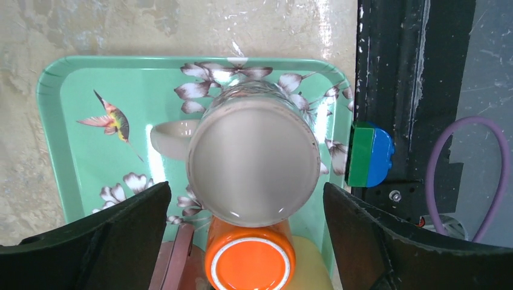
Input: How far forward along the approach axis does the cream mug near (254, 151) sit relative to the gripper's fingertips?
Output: 1.1 cm
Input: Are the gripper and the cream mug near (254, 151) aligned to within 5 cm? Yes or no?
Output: yes
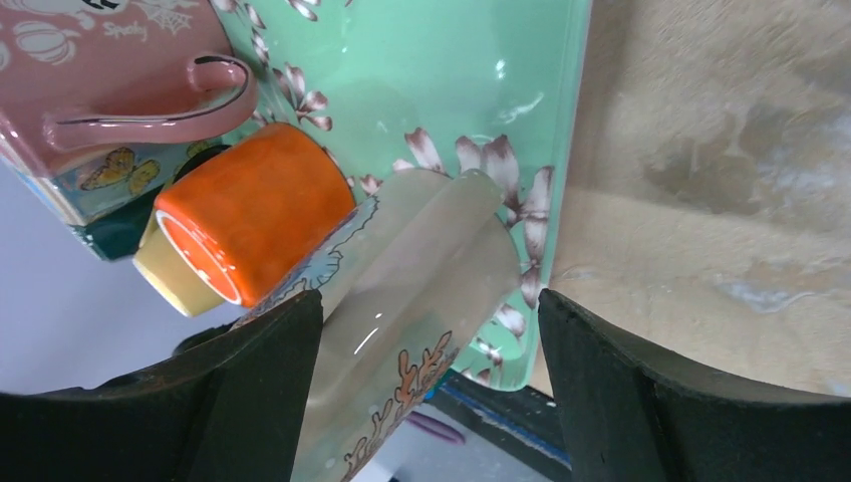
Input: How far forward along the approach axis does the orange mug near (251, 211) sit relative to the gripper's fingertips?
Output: 8.9 cm
